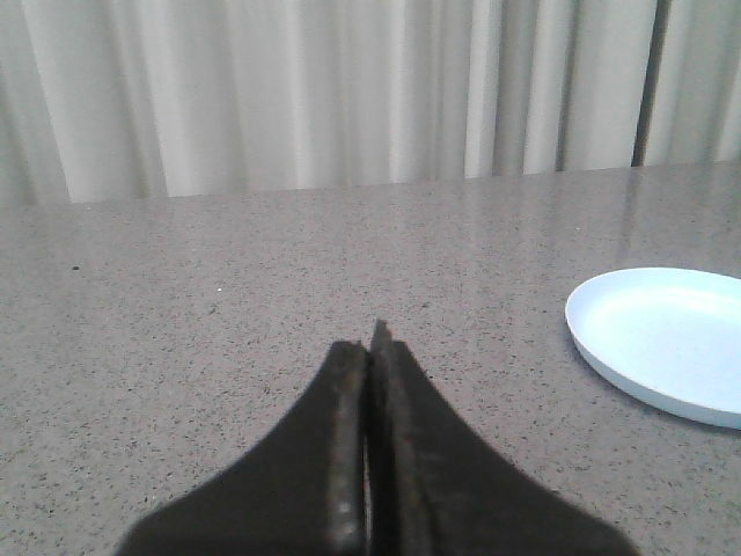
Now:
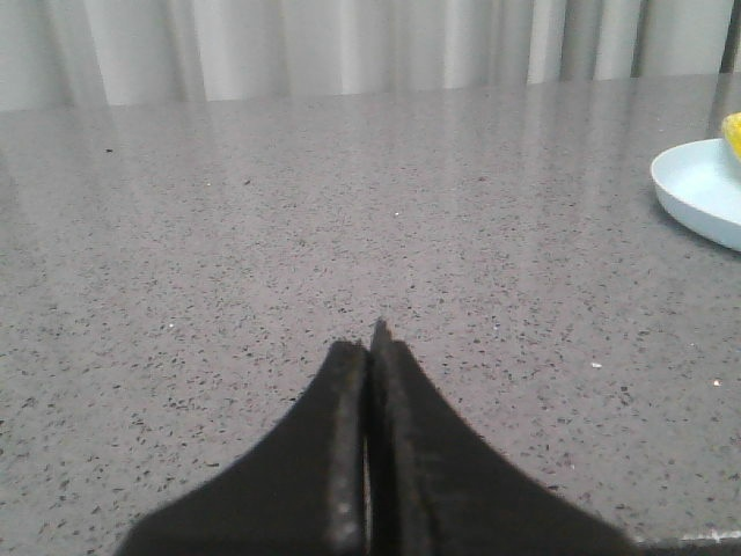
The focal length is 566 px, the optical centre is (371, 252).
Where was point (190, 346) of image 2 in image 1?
hidden
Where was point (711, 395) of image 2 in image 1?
out of view
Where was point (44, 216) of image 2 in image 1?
[23, 354]
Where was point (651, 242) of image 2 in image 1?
[560, 382]
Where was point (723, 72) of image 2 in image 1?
[634, 166]
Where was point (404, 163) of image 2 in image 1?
[355, 283]
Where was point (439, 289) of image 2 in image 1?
hidden
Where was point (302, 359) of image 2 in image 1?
hidden
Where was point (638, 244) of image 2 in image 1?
[550, 385]
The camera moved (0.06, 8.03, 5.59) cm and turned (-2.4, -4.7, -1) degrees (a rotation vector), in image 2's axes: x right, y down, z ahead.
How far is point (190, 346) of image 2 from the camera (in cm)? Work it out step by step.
Match in image 1: hidden, so can't triangulate
Depth ≈ 25.5 cm
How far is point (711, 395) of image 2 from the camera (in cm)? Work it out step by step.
Match in image 1: out of view, so can't triangulate
Depth ≈ 21.2 cm
